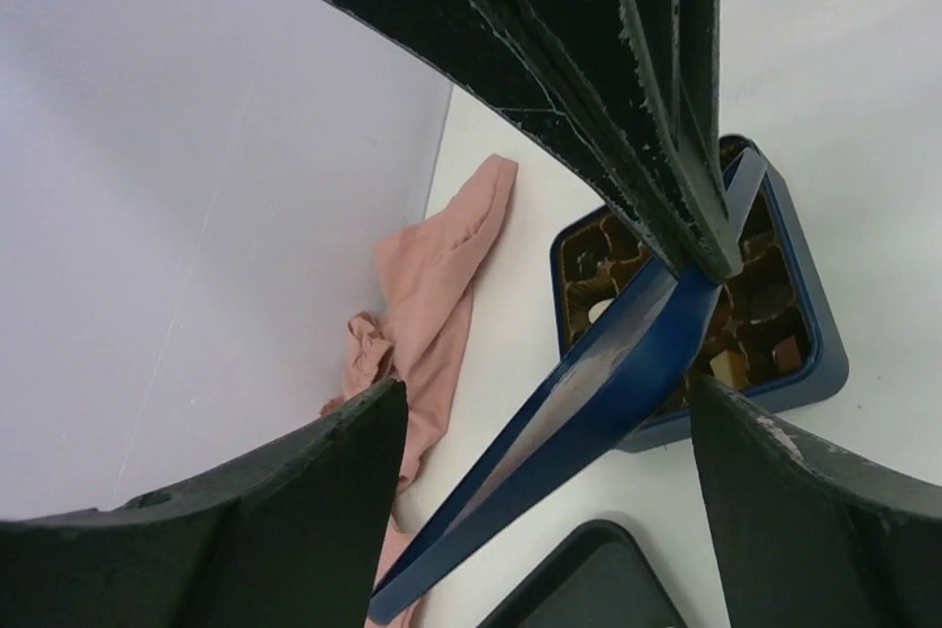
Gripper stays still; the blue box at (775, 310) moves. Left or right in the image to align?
Left.
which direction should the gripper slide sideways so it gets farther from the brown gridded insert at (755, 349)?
Left.
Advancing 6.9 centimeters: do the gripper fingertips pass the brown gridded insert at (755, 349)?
No.
